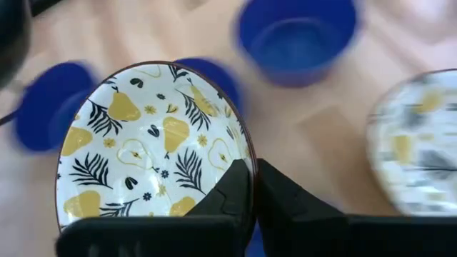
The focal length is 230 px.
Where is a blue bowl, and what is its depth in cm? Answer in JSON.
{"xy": [295, 32], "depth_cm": 27.9}
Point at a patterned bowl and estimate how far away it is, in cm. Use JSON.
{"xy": [158, 138], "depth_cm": 14.7}
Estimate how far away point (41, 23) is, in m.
0.443
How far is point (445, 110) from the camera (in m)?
0.179
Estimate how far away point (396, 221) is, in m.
0.035
